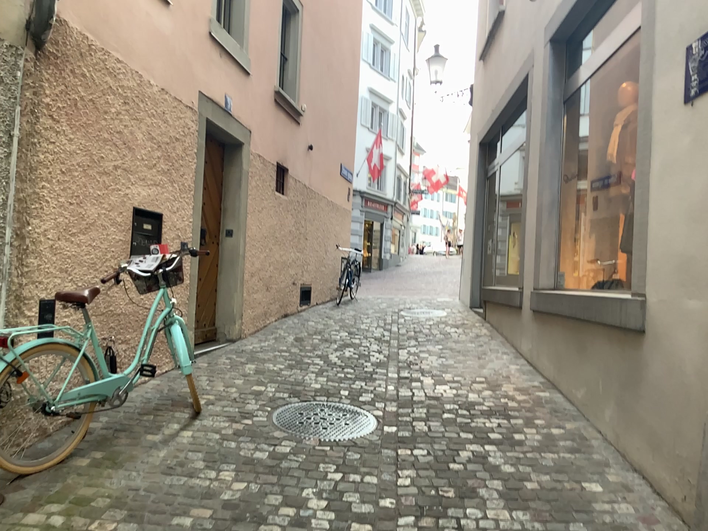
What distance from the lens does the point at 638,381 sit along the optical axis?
10.6 feet

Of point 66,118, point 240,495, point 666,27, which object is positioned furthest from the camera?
point 66,118

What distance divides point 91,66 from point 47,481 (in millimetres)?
2357

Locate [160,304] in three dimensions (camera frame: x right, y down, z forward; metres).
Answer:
(-1.17, 0.24, 3.67)

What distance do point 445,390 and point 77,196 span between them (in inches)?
117

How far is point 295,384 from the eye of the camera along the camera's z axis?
15.2 feet

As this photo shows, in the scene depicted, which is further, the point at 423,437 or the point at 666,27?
the point at 423,437

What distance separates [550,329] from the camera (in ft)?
16.3

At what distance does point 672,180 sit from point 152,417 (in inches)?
127

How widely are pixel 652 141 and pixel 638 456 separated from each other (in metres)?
1.70

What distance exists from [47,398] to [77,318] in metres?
0.50

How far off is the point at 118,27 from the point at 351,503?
324 cm

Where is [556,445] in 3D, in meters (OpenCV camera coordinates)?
(1.23, 1.06, 3.48)

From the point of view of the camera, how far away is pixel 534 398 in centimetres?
442

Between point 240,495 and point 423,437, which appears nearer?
point 240,495

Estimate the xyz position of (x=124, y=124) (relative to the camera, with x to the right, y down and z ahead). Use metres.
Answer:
(-1.50, -0.95, 3.95)

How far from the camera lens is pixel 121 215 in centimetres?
399

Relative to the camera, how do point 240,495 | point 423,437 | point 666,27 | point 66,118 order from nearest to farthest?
point 240,495, point 666,27, point 66,118, point 423,437

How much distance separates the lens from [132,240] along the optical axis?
13.4 feet

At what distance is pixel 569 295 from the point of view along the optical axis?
4.40 m

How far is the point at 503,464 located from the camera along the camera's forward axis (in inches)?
127

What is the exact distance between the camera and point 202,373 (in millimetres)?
4852
